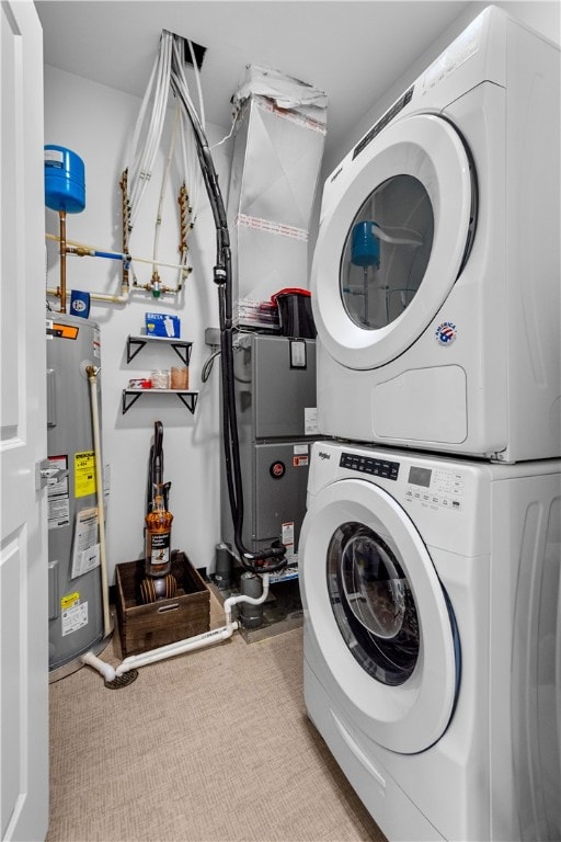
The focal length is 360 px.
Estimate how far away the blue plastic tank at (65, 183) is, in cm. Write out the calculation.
Endpoints: (64, 147), (65, 213)
Physical size ~ 27.9 cm
Size in the image = sqrt((65 - 64)**2 + (213 - 147)**2) = 66 px
Distance = focal length * physical size / size in the image = 360 * 27.9 / 66 = 152.2 cm
